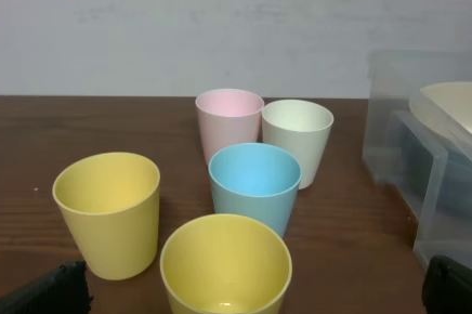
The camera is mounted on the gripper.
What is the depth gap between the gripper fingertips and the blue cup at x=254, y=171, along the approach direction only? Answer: 0.211 m
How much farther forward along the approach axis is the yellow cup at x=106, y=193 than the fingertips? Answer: 0.178 m
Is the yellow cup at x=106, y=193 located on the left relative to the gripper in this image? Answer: yes
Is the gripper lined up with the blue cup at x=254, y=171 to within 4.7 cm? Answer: no
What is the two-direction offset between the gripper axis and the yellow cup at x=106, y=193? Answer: 0.120 m to the left / 0.088 m down
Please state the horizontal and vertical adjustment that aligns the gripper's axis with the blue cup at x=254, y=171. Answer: 0.005 m to the right / 0.085 m down
